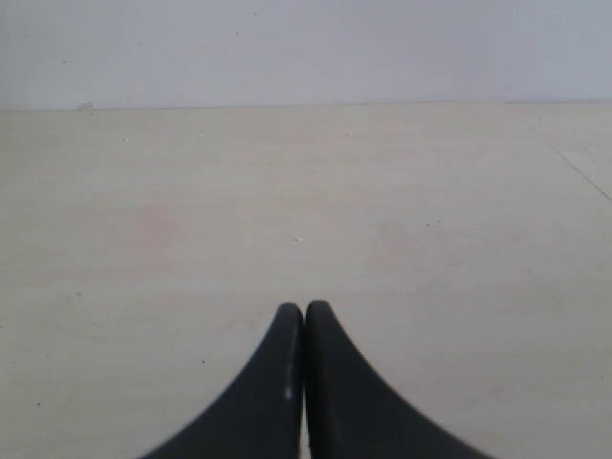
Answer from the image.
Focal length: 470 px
How much more remote from the camera is the spot at [356, 100] than the spot at [54, 292]? Answer in a sentence.

Behind the spot at [54, 292], at a greater camera distance, sits the spot at [356, 100], by 0.299 metres.

How much more remote from the camera is the spot at [455, 108] than the spot at [574, 431]? Answer in a sentence.

Behind the spot at [574, 431], at a greater camera distance, sits the spot at [455, 108], by 0.398 metres.

Which is closer to the camera if you compare the spot at [385, 21] and the spot at [164, 266]? Answer in a sentence.

Between the spot at [385, 21] and the spot at [164, 266], the one more in the foreground is the spot at [164, 266].

